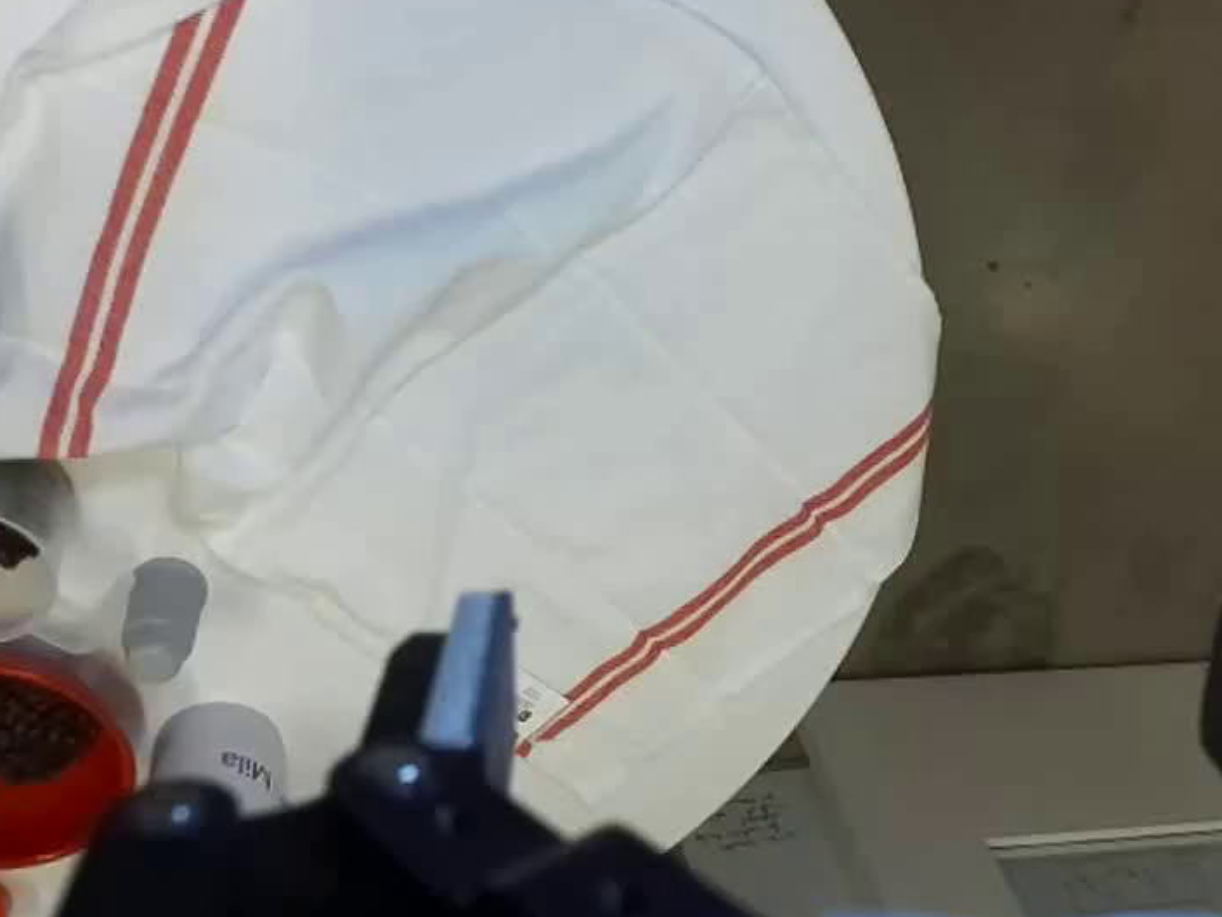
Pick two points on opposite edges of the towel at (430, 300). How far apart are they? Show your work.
Physical size ≈ 57.7 cm
Opposite edges: (9, 84), (906, 545)
Size in pixels = sqrt((906 - 9)^2 + (545 - 84)^2) = 1009 px
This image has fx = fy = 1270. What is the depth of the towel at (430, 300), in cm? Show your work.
Depth = focal length * physical size / size in pixels = 1270 * 57.7 / 1009 = 72.6 cm
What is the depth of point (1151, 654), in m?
2.05
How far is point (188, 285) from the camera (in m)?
0.66
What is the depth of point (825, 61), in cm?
65.6
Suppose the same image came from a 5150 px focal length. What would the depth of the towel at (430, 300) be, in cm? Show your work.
Depth = focal length * physical size / size in pixels = 5150 * 57.7 / 1009 = 294.5 cm
